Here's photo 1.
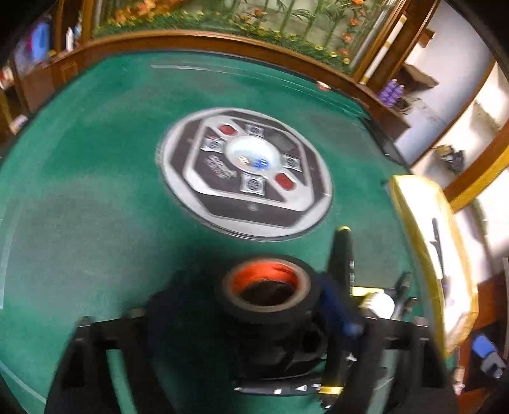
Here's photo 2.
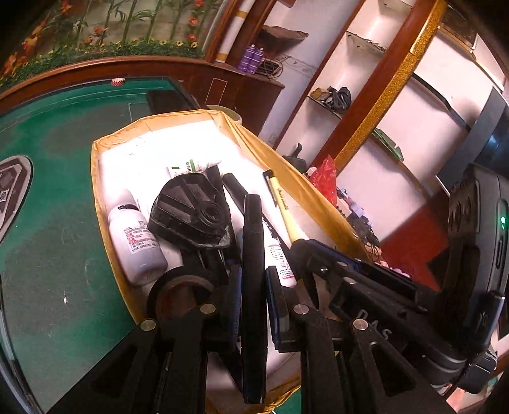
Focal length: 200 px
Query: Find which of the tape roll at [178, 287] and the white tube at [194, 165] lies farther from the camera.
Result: The white tube is deeper.
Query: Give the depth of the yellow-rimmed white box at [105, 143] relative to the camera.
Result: I'd estimate 0.167 m.
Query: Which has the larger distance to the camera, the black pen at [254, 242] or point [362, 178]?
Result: Point [362, 178] is further.
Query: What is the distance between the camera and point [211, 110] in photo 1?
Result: I'd say 0.223 m.
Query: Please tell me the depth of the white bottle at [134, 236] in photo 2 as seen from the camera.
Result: Roughly 0.120 m.
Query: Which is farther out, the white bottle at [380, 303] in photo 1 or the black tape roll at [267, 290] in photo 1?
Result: The white bottle, I'd say.
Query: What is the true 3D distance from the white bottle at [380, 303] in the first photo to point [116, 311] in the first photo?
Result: About 0.196 m.
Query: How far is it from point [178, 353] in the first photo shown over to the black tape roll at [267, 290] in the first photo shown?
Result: Around 0.072 m, point to point.
